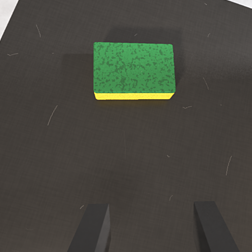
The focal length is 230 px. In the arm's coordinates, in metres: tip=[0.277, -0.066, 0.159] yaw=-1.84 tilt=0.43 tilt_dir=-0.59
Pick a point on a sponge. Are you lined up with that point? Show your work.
Sponge: pixel (133, 70)
Going straight down, the gripper lands at: (127, 184)
Gap right in the picture: about 0.008 m
Gap up in the picture: about 0.152 m
Picture right, in the arm's axes = (cos(yaw), sin(yaw)) = (cos(-1.84), sin(-1.84)) = (-0.266, -0.964)
Picture up, in the arm's axes = (-sin(yaw), cos(yaw)) = (0.964, -0.266)
Move = gap right * picture right + gap up * picture up = 0.008 * (-0.266, -0.964) + 0.152 * (0.964, -0.266) = (0.144, -0.048) m
New position = tip + move = (0.277, -0.066) + (0.144, -0.048) = (0.421, -0.114) m
Length of the move = sqrt(0.144^2 + (-0.048)^2) = 0.152 m
Lined up (within 0.02 m)? 0.152 >= 0.02, so no
